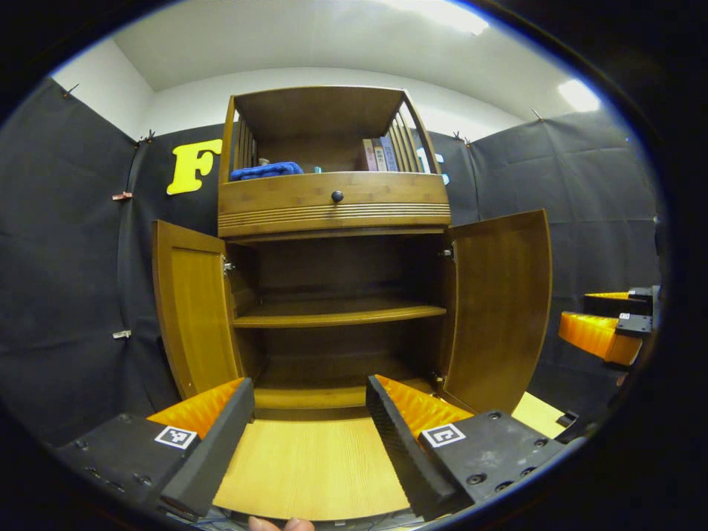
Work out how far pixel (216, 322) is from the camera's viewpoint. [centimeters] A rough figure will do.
40 cm
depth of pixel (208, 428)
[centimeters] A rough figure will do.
7 cm
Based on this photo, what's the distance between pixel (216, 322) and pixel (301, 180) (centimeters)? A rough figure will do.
40 cm
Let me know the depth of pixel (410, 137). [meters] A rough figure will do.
0.66 m
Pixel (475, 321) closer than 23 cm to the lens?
no
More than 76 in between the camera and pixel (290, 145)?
no
